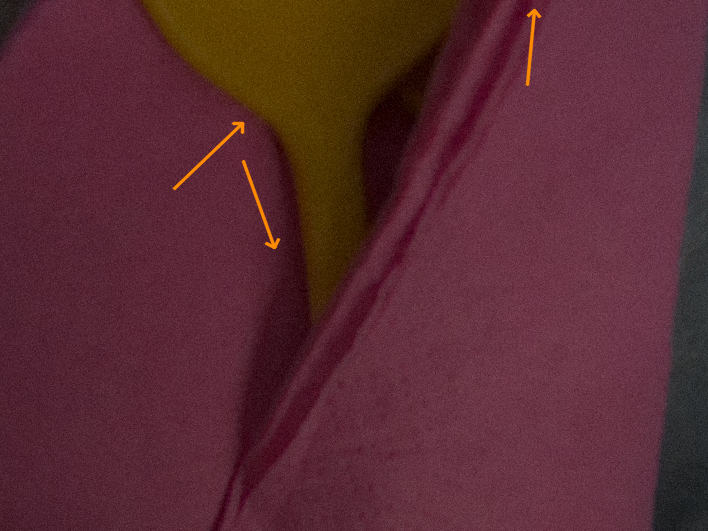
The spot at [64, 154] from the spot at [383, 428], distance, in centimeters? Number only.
4.4
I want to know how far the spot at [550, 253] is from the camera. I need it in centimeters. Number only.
7.9
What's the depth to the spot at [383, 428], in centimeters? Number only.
7.5
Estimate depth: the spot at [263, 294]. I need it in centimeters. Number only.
7.3
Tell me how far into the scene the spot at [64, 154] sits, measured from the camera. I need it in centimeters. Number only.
6.1
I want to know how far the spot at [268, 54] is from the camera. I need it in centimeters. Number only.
6.7
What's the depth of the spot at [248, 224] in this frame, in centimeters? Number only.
7.2
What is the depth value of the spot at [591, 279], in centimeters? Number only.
8.3
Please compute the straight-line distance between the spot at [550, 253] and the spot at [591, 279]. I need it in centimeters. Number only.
0.8
